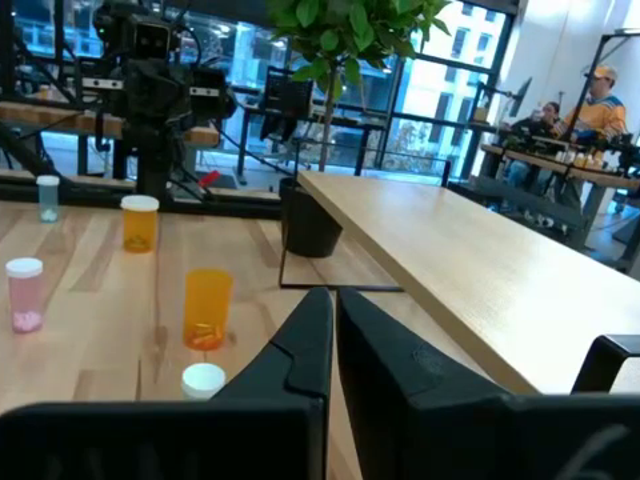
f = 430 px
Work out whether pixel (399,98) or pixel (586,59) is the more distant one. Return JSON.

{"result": "pixel (399,98)"}

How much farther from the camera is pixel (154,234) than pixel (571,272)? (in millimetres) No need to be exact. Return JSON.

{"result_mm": 241}

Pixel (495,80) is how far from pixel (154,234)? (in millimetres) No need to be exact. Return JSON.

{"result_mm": 4955}

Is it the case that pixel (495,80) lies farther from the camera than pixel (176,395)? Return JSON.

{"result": true}

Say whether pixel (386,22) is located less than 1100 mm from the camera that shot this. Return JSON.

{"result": true}

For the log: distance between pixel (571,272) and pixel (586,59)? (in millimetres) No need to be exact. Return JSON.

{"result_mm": 4759}

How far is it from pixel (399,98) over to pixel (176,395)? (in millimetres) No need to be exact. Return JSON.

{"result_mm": 4987}

